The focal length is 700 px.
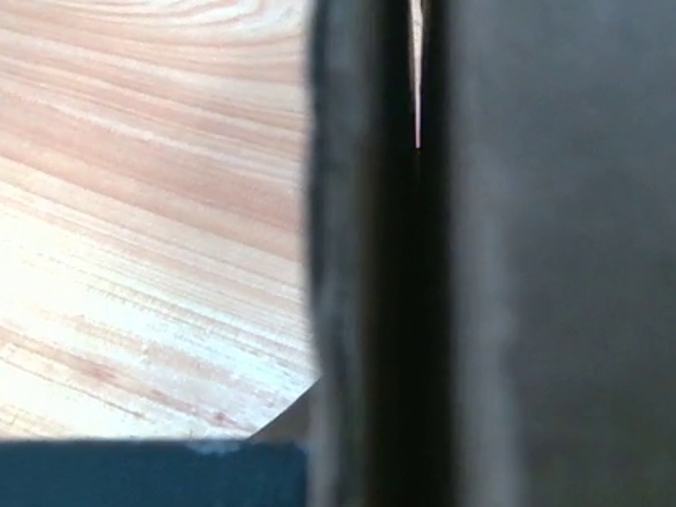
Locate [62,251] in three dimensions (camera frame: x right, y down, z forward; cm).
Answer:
(-8.0, -0.1, 21.7)

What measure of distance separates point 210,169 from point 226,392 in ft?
0.217

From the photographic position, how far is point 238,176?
8.51 inches

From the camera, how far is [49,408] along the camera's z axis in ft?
0.683

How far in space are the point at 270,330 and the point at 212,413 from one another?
0.028 m

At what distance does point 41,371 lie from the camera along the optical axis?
0.211 meters

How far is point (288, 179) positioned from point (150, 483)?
0.600 feet

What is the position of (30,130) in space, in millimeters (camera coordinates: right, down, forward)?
(-94, -38, 227)

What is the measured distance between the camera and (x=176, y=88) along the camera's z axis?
0.737ft

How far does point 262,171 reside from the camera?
21.5cm

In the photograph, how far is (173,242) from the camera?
0.214 meters

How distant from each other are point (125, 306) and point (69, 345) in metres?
0.019

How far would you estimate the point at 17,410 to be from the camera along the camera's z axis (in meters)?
0.209

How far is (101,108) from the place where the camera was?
0.226m

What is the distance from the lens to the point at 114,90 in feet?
0.744

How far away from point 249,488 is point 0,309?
0.204 m

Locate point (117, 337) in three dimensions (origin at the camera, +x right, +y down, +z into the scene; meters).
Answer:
(-0.062, 0.024, 0.210)
